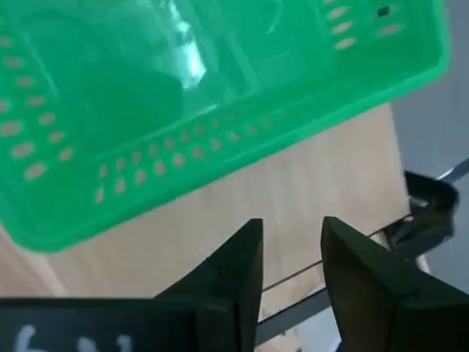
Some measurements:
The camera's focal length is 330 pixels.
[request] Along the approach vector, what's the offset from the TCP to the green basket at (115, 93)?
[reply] About 17.7 cm.
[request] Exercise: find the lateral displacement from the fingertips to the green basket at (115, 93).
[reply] 12.7 cm left.
